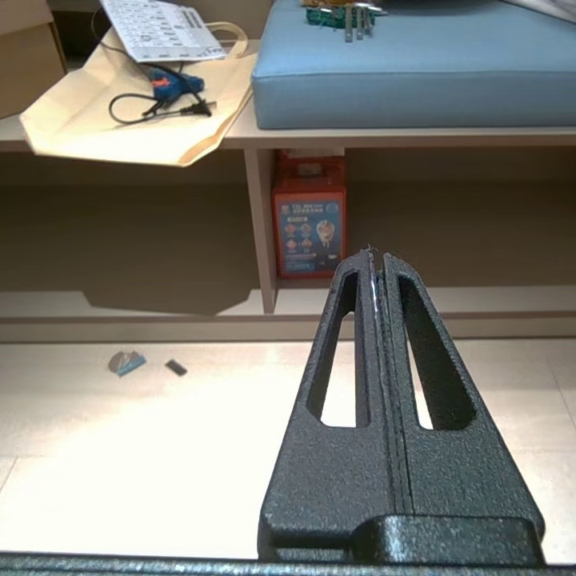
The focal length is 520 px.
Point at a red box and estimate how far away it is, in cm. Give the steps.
Position in the image: (308, 193)
Endpoints: (308, 158), (311, 277)
Size in the image = √((311 - 308)² + (277 - 158)²) = 119 px
Real size ≈ 23.2 cm
Depth = focal length × real size / size in the image = 520 × 23.2 / 119 = 101.4 cm
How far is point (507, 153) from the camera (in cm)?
129.2
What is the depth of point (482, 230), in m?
1.18
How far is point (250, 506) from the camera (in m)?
0.77
